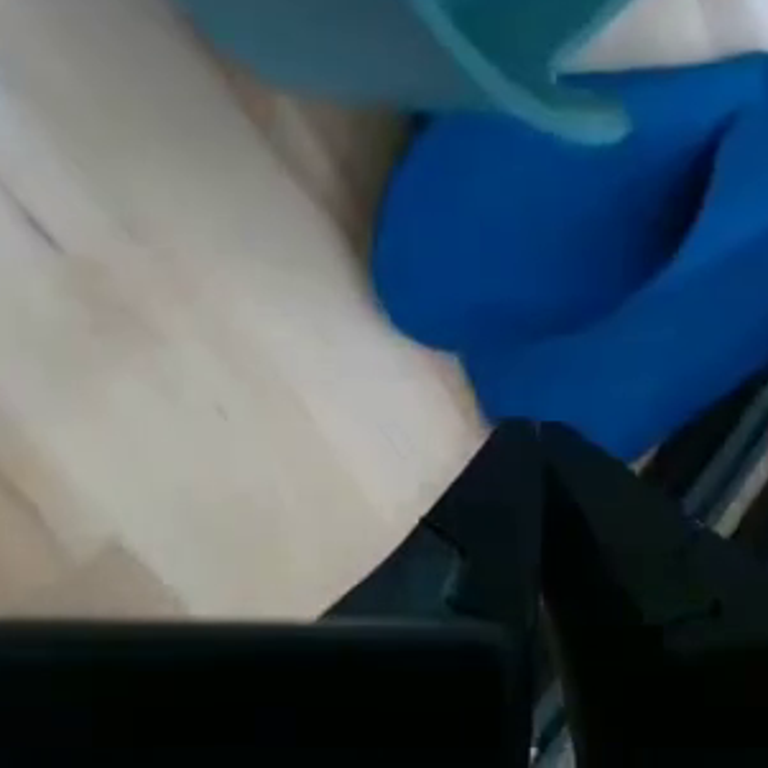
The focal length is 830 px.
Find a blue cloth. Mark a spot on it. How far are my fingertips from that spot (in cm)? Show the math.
Where the fingertips would meet: at (539, 453), depth ≈ 10.9 cm
Blue cloth: at (626, 233), depth ≈ 22.5 cm
Ahead = object depth − fingertip depth = 22.5 − 10.9 = 11.6 cm
Right of the fingertips ≈ 3.5 cm
Down from the fingertips ≈ -4.0 cm
Distance = √(ahead² + right² + down²) = √(11.6² + 3.5² + (-4.0)²) = 12.8 cm
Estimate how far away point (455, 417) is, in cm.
20.7
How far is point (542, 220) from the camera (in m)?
0.208
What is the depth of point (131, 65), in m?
0.152
